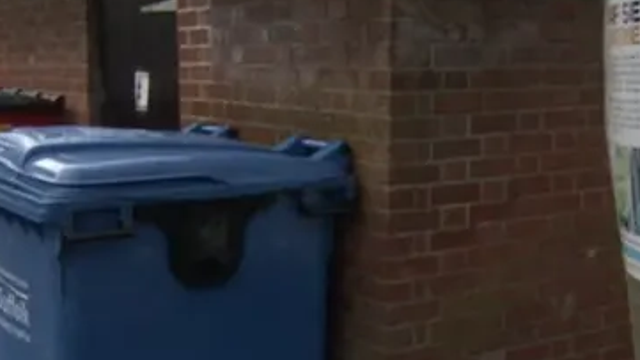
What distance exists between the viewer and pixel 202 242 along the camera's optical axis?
3058 millimetres

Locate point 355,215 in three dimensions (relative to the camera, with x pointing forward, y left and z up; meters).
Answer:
(3.43, -0.12, -0.12)

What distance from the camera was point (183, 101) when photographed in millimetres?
4432

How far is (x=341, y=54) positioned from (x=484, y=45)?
501mm

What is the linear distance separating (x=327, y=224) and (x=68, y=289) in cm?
92

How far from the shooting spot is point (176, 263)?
302 cm

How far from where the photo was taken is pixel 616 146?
1.47 m

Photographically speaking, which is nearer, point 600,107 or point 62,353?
point 62,353

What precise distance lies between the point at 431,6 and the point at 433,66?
196 mm

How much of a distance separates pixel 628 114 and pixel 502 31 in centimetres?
216

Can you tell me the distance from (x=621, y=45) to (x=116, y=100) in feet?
14.3

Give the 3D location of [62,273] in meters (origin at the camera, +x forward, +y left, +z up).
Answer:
(2.84, 0.72, -0.26)

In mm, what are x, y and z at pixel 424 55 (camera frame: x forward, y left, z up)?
(3295, -341, 405)

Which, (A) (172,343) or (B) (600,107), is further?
(B) (600,107)

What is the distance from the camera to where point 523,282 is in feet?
12.1

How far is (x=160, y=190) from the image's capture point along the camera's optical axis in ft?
9.59

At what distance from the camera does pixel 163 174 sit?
9.66ft

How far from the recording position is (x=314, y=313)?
3388 millimetres

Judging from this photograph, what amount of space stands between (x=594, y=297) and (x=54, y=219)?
2.16 m

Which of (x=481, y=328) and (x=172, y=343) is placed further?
(x=481, y=328)

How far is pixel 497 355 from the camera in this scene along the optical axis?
3651 millimetres
